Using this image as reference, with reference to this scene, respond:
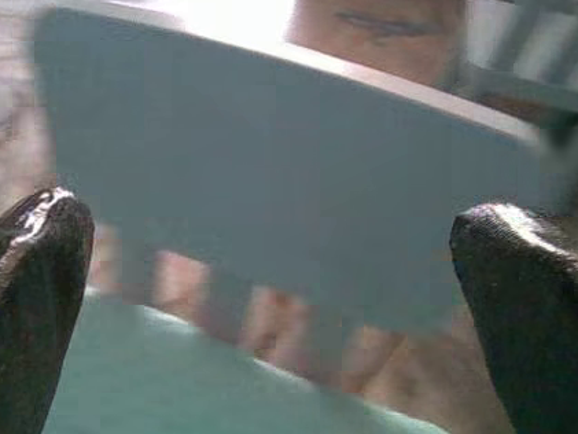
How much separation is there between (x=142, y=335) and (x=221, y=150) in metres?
0.15

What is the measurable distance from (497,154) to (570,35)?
72.4 cm

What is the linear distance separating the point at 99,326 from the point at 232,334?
0.12 meters

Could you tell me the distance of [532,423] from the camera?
0.281ft

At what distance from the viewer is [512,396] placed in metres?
0.09

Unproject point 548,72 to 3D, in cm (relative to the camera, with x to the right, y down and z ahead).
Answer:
(44.4, -25.1, 100.2)

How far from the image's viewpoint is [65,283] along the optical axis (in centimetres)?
8.5

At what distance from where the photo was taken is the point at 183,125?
39.4 cm

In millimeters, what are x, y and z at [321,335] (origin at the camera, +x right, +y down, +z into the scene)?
(26, 97, 473)

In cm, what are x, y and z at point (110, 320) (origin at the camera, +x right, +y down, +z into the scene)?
(-13.9, 8.1, 42.9)

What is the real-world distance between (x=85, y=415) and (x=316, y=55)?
28.0 centimetres

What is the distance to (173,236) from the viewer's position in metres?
0.46

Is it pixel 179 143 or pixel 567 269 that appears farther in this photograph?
pixel 179 143

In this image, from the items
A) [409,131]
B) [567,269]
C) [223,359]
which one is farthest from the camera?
[223,359]

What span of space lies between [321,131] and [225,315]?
0.20 metres

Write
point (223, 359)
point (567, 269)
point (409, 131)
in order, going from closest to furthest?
point (567, 269)
point (409, 131)
point (223, 359)

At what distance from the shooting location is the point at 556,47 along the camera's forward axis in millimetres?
1024

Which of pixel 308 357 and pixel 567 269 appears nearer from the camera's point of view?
pixel 567 269

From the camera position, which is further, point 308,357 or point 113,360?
point 308,357

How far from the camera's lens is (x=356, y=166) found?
376 millimetres

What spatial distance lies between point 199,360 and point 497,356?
34.6 cm

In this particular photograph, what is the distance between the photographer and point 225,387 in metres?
0.40

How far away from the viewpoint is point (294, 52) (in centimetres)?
36.0
